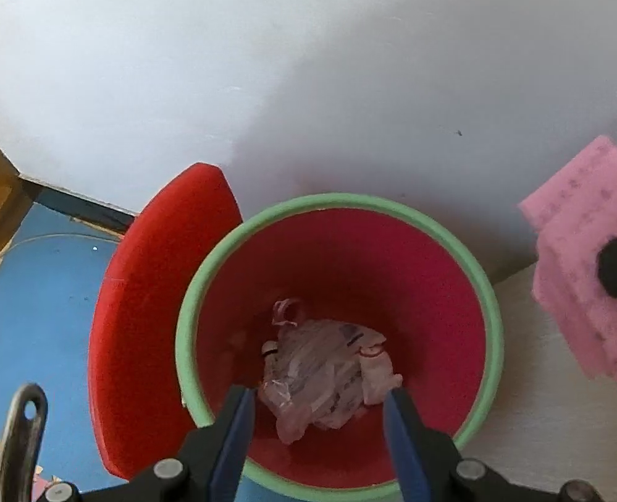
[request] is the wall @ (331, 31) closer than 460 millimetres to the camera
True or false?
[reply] True
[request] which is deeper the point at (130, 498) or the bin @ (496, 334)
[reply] The bin @ (496, 334)
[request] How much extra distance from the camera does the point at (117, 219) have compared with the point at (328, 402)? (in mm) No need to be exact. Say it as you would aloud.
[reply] Two hundred seventy-three millimetres
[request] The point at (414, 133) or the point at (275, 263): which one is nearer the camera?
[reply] The point at (414, 133)
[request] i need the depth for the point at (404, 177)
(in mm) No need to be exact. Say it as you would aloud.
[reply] Three hundred sixty-seven millimetres
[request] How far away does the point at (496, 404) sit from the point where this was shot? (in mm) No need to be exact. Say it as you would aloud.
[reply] Three hundred thirty-one millimetres
